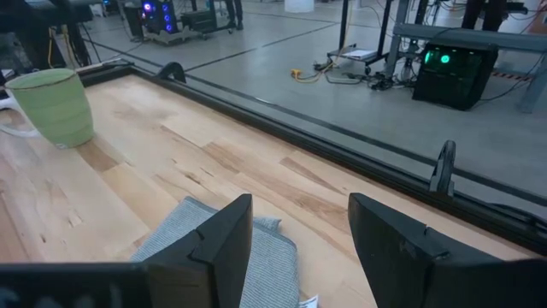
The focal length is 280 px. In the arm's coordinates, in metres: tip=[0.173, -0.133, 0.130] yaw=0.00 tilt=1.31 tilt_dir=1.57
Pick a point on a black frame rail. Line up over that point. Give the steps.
Black frame rail: pixel (511, 223)
Where the gripper would land: below the image
Error right in the image ≈ 0.223 m
Error up in the image ≈ 0.104 m
Image right, in the arm's axes = (cos(yaw), sin(yaw)) = (cos(0.00), sin(0.00)) = (1.000, 0.000)
Image up, in the arm's axes = (-sin(yaw), cos(yaw)) = (0.000, 1.000)
Move = error right · image right + error up · image up = 0.223 · (1.000, 0.000) + 0.104 · (0.000, 1.000) = (0.223, 0.104) m
Target = tip + move = (0.173, -0.133) + (0.223, 0.104) = (0.396, -0.029) m
Distance to move = √(0.223² + 0.104²) = 0.246 m
Lined up already (within 0.02 m)? 0.246 ≥ 0.02, so no
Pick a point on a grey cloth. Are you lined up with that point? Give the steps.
Grey cloth: pixel (270, 287)
Where the gripper would land: below the image
Error right in the image ≈ -0.012 m
Error up in the image ≈ 0.044 m
Image right, in the arm's axes = (cos(yaw), sin(yaw)) = (cos(0.00), sin(0.00)) = (1.000, 0.000)
Image up, in the arm's axes = (-sin(yaw), cos(yaw)) = (0.000, 1.000)
Move = error right · image right + error up · image up = -0.012 · (1.000, 0.000) + 0.044 · (0.000, 1.000) = (-0.012, 0.044) m
Target = tip + move = (0.173, -0.133) + (-0.012, 0.044) = (0.161, -0.089) m
Distance to move = √((-0.012)² + 0.044²) = 0.046 m
Lined up (within 0.02 m)? 0.046 ≥ 0.02, so no
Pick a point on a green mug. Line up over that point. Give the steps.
Green mug: pixel (48, 98)
Where the gripper would land: below the image
Error right in the image ≈ -0.328 m
Error up in the image ≈ 0.280 m
Image right, in the arm's axes = (cos(yaw), sin(yaw)) = (cos(0.00), sin(0.00)) = (1.000, 0.000)
Image up, in the arm's axes = (-sin(yaw), cos(yaw)) = (0.000, 1.000)
Move = error right · image right + error up · image up = -0.328 · (1.000, 0.000) + 0.280 · (0.000, 1.000) = (-0.328, 0.280) m
Target = tip + move = (0.173, -0.133) + (-0.328, 0.280) = (-0.155, 0.147) m
Distance to move = √((-0.328)² + 0.280²) = 0.431 m
Lined up already (within 0.02 m)? 0.431 ≥ 0.02, so no
